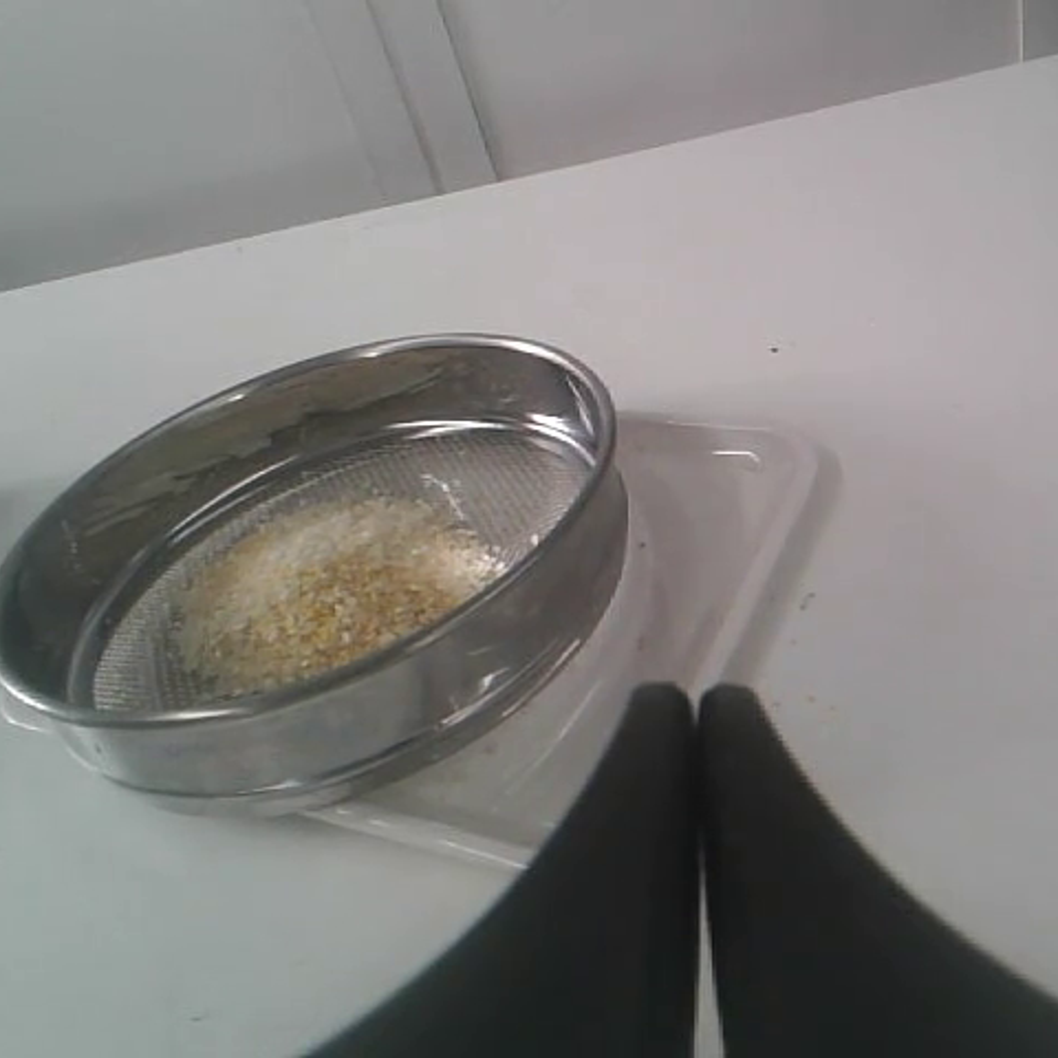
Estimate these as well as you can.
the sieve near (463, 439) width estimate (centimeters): 18.6
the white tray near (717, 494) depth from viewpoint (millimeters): 417
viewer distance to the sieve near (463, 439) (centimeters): 45.6
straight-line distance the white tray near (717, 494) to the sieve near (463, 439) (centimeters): 11.4
